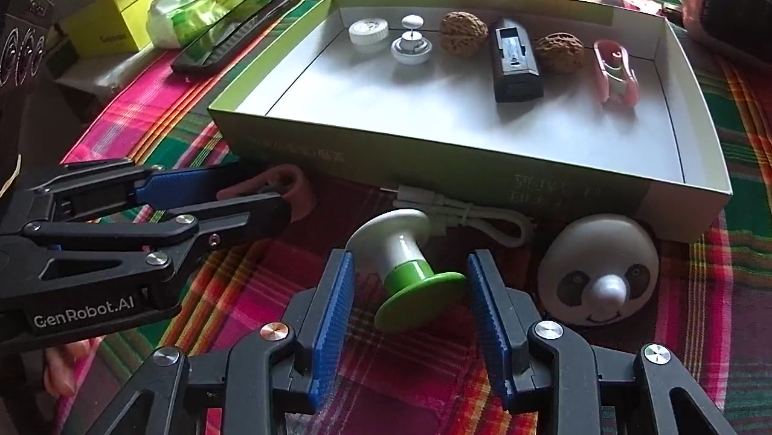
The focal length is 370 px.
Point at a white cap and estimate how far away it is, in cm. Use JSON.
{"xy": [367, 34], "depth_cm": 23.3}
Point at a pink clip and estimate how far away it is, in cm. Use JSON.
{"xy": [615, 75], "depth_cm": 18.6}
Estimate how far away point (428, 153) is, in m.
0.138
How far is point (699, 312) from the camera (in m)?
0.106
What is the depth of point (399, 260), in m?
0.113
